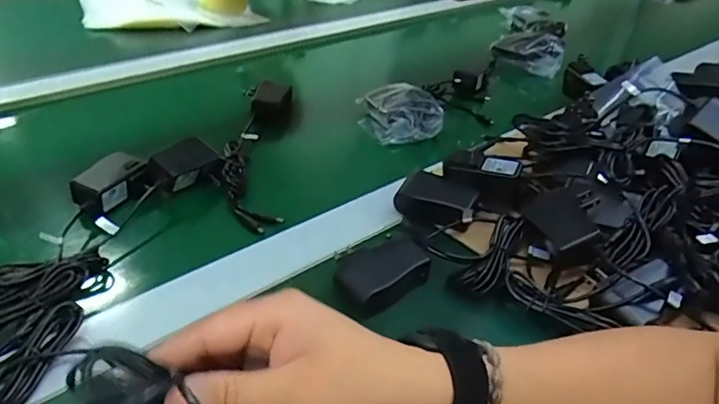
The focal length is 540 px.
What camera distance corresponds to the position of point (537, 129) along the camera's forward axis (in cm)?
54.3

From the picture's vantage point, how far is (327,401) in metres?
0.220

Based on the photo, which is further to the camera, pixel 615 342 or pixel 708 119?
pixel 708 119

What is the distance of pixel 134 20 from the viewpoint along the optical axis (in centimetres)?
89.3

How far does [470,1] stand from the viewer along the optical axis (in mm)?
1181

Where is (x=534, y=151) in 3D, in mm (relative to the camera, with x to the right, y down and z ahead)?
(174, -50, 539)

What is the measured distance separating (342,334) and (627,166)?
1.207ft

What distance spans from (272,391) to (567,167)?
1.382 ft

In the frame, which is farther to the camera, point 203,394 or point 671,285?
point 671,285

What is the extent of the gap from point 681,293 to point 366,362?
29.3cm

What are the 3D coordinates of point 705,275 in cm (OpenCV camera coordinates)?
(25.4, 5.4, 39.6)

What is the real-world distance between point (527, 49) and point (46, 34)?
91.2 centimetres

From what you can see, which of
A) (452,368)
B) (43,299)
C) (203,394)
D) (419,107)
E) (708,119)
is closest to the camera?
(203,394)

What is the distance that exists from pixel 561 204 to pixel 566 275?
0.241ft

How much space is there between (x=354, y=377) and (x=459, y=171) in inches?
12.60

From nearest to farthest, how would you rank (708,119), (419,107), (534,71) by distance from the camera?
(708,119) → (419,107) → (534,71)

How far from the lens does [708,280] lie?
1.291ft

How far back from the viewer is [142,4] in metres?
0.913

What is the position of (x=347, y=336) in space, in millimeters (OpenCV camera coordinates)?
(-5, 57, 230)

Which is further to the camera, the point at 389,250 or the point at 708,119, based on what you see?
the point at 708,119

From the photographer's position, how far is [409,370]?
0.766 ft

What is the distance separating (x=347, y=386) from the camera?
0.732 feet

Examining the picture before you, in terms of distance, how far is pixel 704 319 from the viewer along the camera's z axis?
0.435 meters
